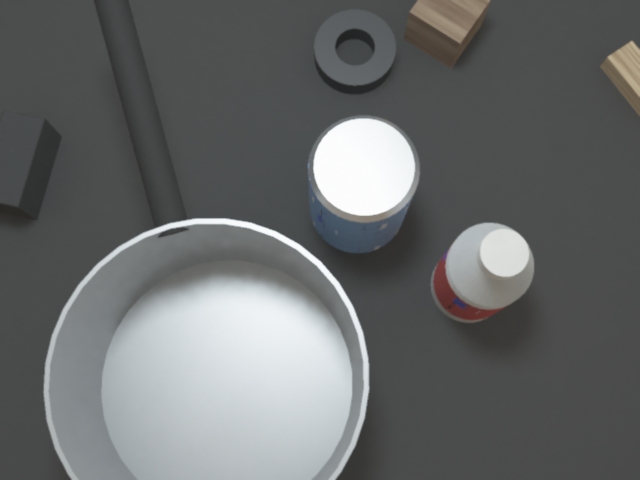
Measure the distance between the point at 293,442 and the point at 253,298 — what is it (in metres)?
0.112

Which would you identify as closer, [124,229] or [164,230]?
[164,230]

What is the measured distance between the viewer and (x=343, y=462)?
1.603 ft

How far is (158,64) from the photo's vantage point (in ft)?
2.189

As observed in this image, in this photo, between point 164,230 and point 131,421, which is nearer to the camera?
point 164,230

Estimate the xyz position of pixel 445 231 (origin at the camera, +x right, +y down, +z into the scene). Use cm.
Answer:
(9.8, -0.7, 63.7)

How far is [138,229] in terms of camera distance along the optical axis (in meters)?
0.638

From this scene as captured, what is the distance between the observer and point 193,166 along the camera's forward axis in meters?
0.649

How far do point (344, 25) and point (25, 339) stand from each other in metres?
0.350

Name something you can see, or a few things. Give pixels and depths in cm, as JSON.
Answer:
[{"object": "pot", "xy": [200, 336], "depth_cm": 61.6}]

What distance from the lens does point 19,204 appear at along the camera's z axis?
1.967 ft

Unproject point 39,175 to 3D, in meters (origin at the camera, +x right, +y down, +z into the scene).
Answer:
(-0.216, -0.050, 0.625)

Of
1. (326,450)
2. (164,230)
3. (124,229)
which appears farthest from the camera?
(124,229)

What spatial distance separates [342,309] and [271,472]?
14.5cm

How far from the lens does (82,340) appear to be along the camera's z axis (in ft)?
1.813

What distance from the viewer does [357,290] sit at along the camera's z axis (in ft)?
2.057

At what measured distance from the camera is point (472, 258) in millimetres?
520

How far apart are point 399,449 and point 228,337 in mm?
152
